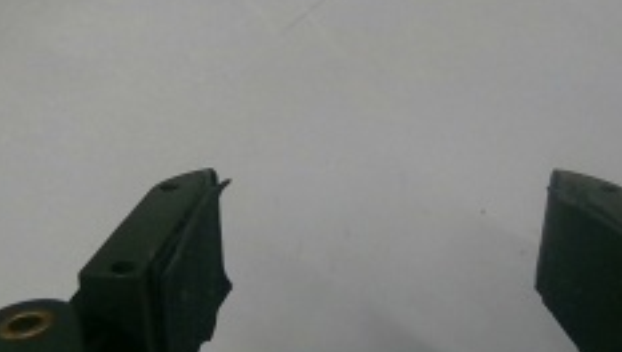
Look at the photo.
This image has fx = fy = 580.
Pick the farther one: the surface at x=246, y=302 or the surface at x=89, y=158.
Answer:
the surface at x=89, y=158
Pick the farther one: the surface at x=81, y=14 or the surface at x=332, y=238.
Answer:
the surface at x=81, y=14
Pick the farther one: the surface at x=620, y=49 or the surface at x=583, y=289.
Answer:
the surface at x=620, y=49
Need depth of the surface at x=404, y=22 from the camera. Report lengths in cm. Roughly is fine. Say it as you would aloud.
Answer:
twenty-one centimetres
